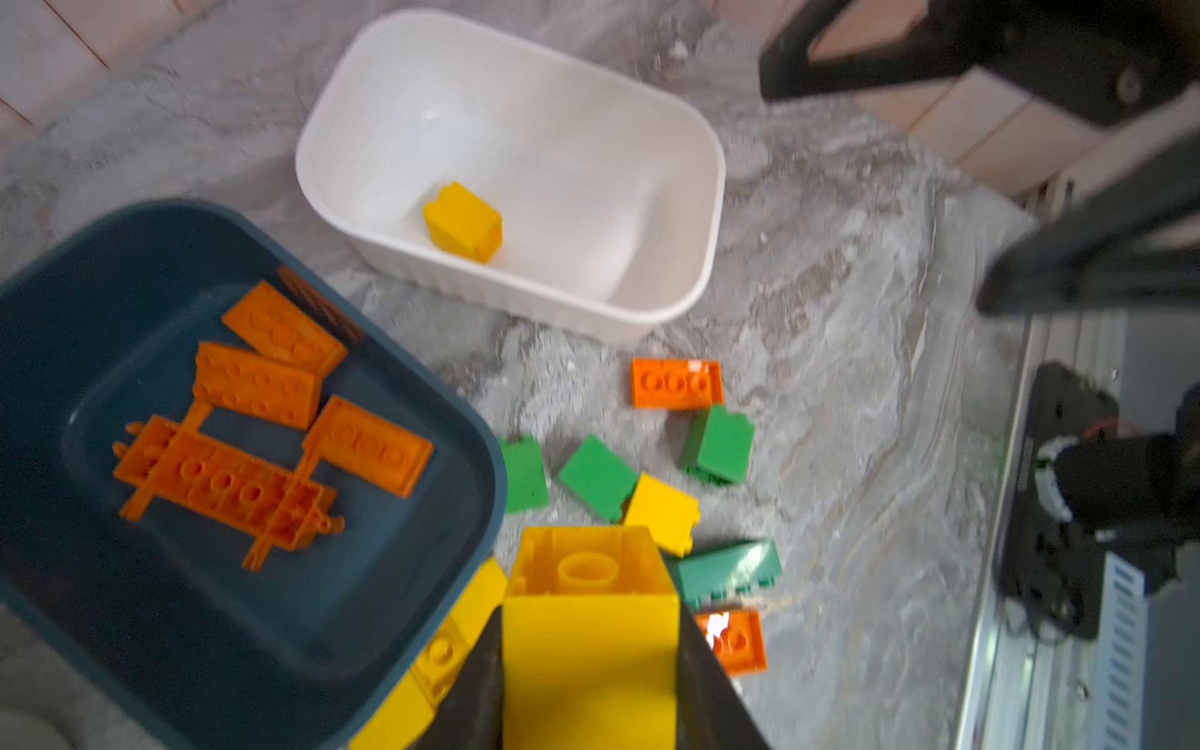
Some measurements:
Measure the orange brick near (672, 384) for me, longest side. A rough figure will do.
0.06 metres

Measure the width of the orange brick near (672, 384) from the image. A rough figure will do.
0.04 metres

Tell me: the yellow brick near (664, 509) or the orange brick near (672, 384), which is nearer the camera?
The yellow brick

How much distance lies between the yellow cube near (460, 220) and the orange brick near (672, 384), point to point? A rough figure will do.
0.17 metres

